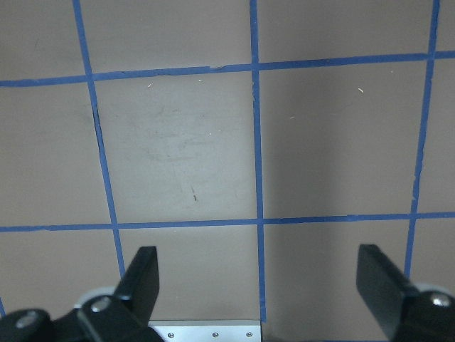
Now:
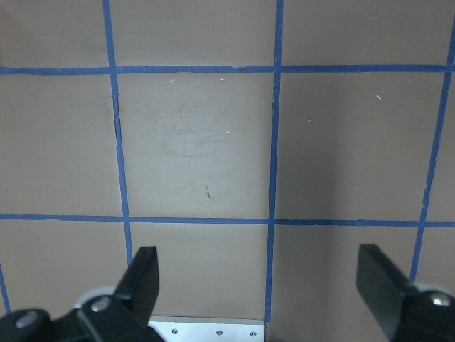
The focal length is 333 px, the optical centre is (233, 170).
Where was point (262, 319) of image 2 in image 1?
[258, 319]
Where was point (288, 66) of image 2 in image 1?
[266, 63]
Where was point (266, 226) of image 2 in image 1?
[255, 226]
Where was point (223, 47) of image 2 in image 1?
[199, 48]
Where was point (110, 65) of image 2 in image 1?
[87, 73]
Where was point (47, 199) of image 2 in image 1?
[35, 211]
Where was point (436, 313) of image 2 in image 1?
on the gripper
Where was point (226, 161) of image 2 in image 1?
[210, 163]
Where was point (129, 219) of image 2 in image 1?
[118, 225]
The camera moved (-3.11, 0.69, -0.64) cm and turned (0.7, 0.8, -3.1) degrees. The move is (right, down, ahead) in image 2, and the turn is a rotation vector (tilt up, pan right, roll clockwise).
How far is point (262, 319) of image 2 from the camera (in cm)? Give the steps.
In image 1: (258, 319)
Lens distortion: small
With the camera's turn undone = (258, 319) rotated by (-0.7, -0.8, 3.1) degrees = (245, 325)
Disparity in x = 245 - 262 = -17 px
Pixels from centre = 245 - 233 = 12 px
Depth = (focal length * move right - pixels from centre * move ahead) / disparity = (333 * (-3.11) - 12 * (-0.64)) / (-17) = (-1035.63 - (-7.68)) / (-17) = -1027.95 / (-17) = 60.5 cm
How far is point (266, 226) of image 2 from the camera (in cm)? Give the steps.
In image 1: (255, 226)
Lens distortion: small
With the camera's turn undone = (255, 226) rotated by (-0.7, -0.8, 3.1) degrees = (247, 231)
Disparity in x = 247 - 266 = -19 px
Pixels from centre = 247 - 233 = 14 px
Depth = (focal length * move right - pixels from centre * move ahead) / disparity = (333 * (-3.11) - 14 * (-0.64)) / (-19) = (-1035.63 - (-8.96)) / (-19) = -1026.67 / (-19) = 54.0 cm
